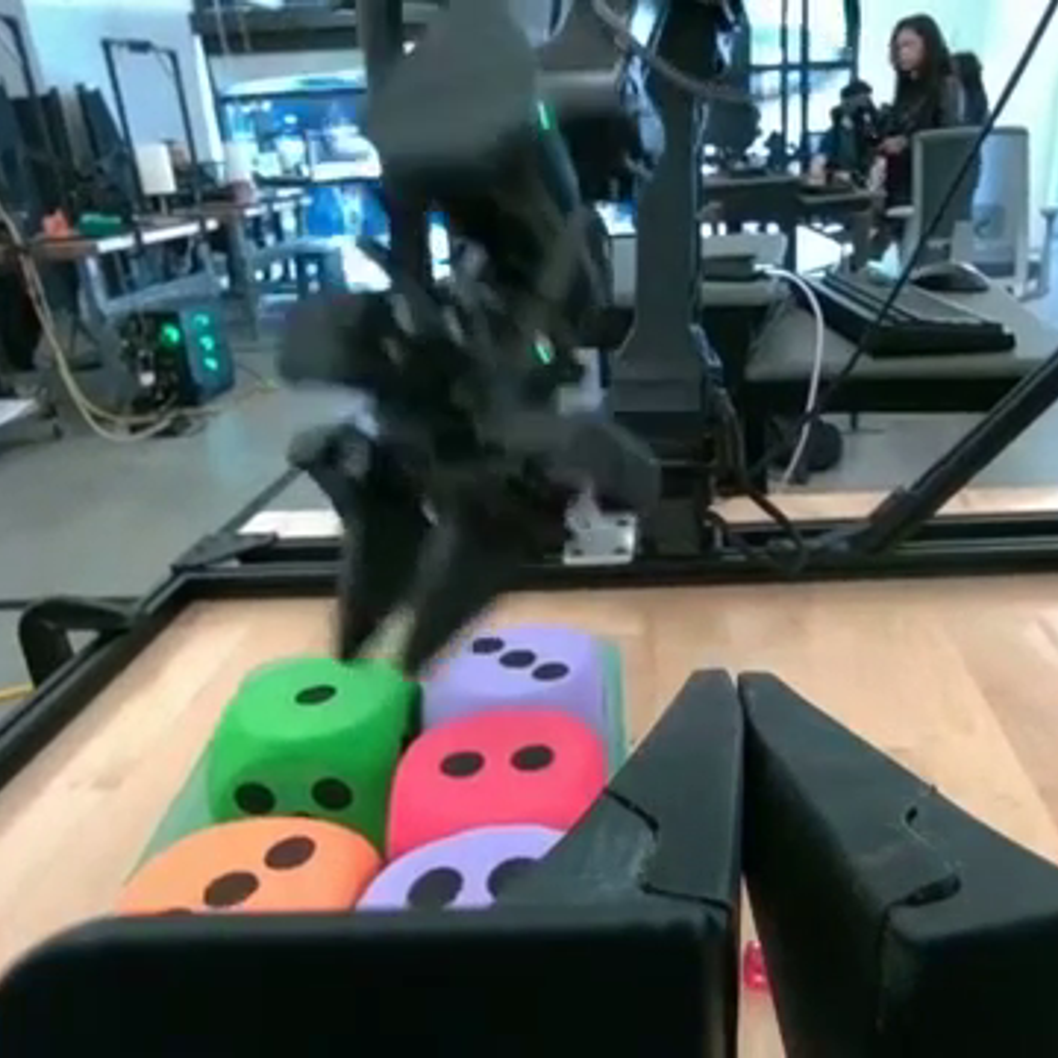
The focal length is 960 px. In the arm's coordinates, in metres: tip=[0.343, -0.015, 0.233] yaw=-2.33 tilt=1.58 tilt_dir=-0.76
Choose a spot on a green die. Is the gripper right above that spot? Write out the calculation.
Green die: pixel (321, 715)
Spot straight below the gripper: below the picture
Offset right in the picture ≈ -0.155 m
Offset up in the picture ≈ 0.262 m
Picture right, in the arm's axes = (cos(yaw), sin(yaw)) = (cos(-2.33), sin(-2.33)) = (-0.688, -0.725)
Picture up, in the arm's axes = (-sin(yaw), cos(yaw)) = (0.725, -0.688)
Move = offset right × picture right + offset up × picture up = -0.155 × (-0.688, -0.725) + 0.262 × (0.725, -0.688) = (0.297, -0.068) m
Goal = tip + move = (0.343, -0.015) + (0.297, -0.068) = (0.640, -0.083) m
Distance to move = √(0.297² + (-0.068)²) = 0.305 m
Lined up (within 0.02 m)? 0.305 ≥ 0.02, so no
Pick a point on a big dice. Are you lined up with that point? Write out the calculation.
Big dice: pixel (530, 665)
Spot straight below the gripper: below the picture
Offset right in the picture ≈ -0.069 m
Offset up in the picture ≈ 0.297 m
Picture right, in the arm's axes = (cos(yaw), sin(yaw)) = (cos(-2.33), sin(-2.33)) = (-0.688, -0.725)
Picture up, in the arm's axes = (-sin(yaw), cos(yaw)) = (0.725, -0.688)
Move = offset right × picture right + offset up × picture up = -0.069 × (-0.688, -0.725) + 0.297 × (0.725, -0.688) = (0.263, -0.154) m
Goal = tip + move = (0.343, -0.015) + (0.263, -0.154) = (0.606, -0.169) m
Distance to move = √(0.263² + (-0.154)²) = 0.305 m
Lined up (within 0.02 m)? 0.305 ≥ 0.02, so no
